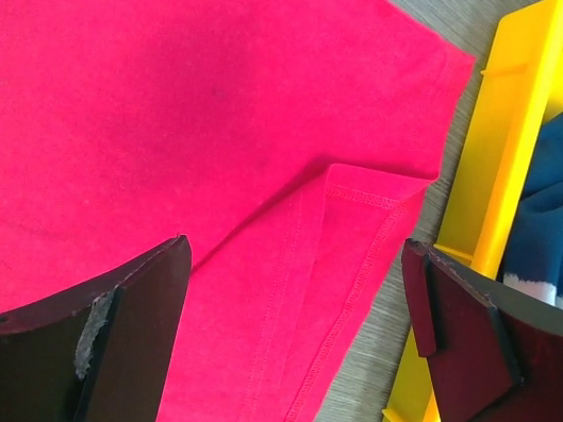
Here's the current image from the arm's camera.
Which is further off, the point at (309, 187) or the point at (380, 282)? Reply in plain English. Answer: When the point at (309, 187) and the point at (380, 282) are compared by camera distance, the farther is the point at (380, 282).
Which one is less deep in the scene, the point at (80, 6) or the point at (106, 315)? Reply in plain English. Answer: Comparing the point at (80, 6) and the point at (106, 315), the smaller distance from the camera belongs to the point at (106, 315).
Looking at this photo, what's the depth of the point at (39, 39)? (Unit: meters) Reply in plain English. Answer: The estimated depth of the point at (39, 39) from the camera is 0.199 m.
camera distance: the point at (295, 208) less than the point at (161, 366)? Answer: no
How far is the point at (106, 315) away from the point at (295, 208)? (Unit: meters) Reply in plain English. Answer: Measured point to point, the point at (106, 315) and the point at (295, 208) are 0.166 m apart.
